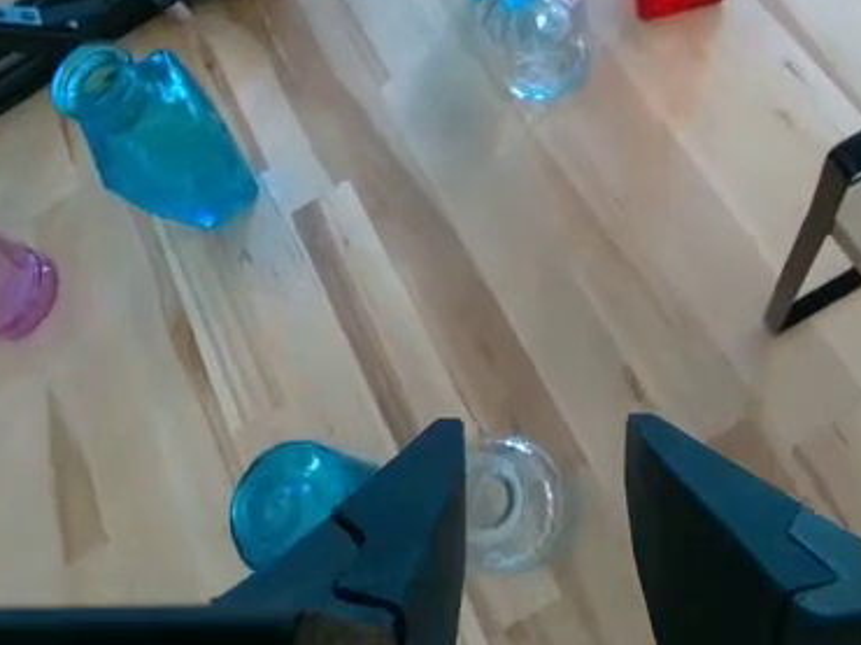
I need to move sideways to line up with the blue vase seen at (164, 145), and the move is 18 cm left.
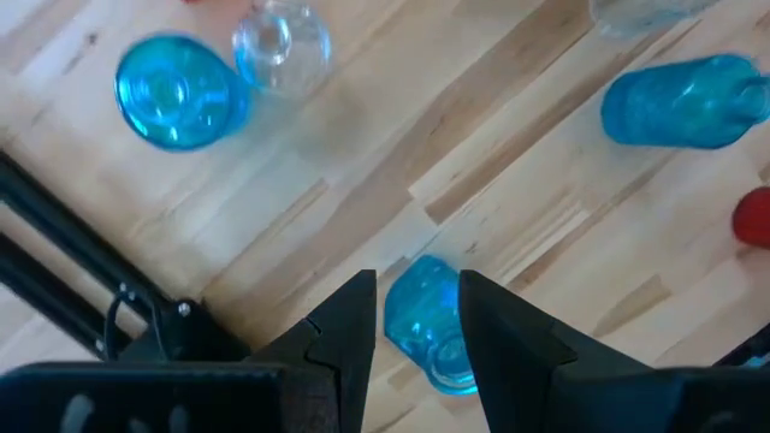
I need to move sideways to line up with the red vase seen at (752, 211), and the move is 33 cm right.
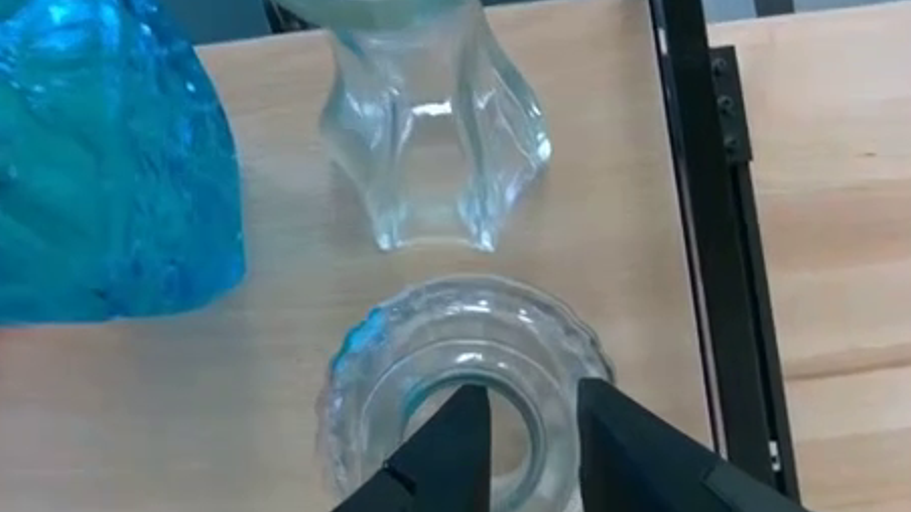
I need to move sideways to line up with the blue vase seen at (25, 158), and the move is 8 cm left.
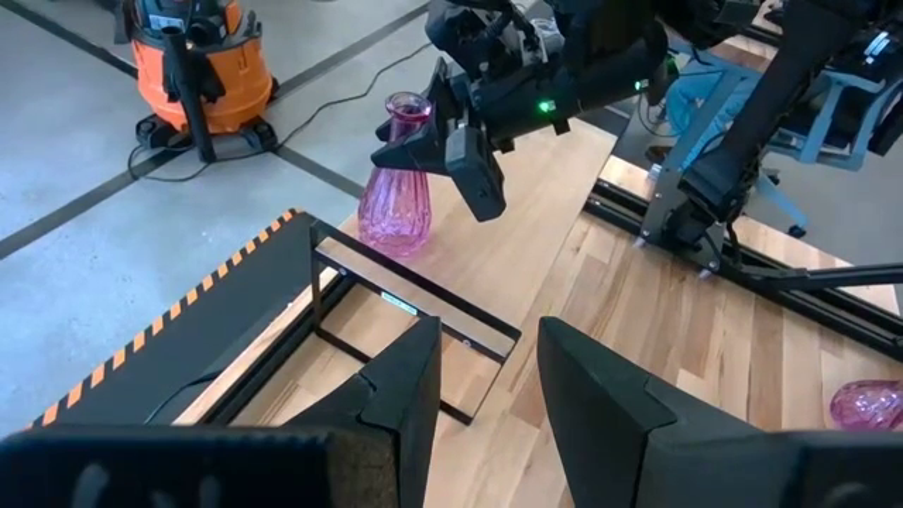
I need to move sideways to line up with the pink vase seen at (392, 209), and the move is 7 cm left.
